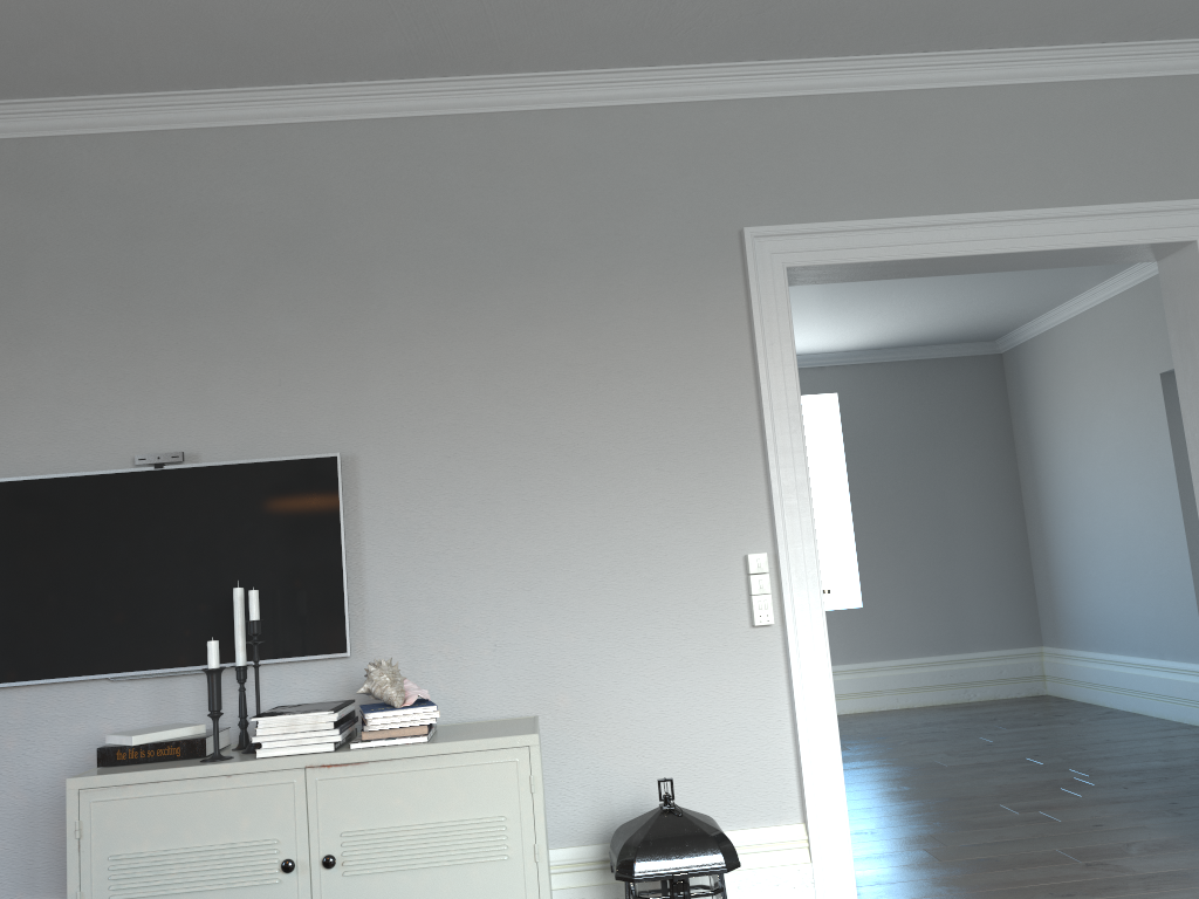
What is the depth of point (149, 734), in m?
2.770
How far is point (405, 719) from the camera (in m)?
2.740
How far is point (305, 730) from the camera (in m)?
2.728
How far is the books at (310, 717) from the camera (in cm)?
273.6
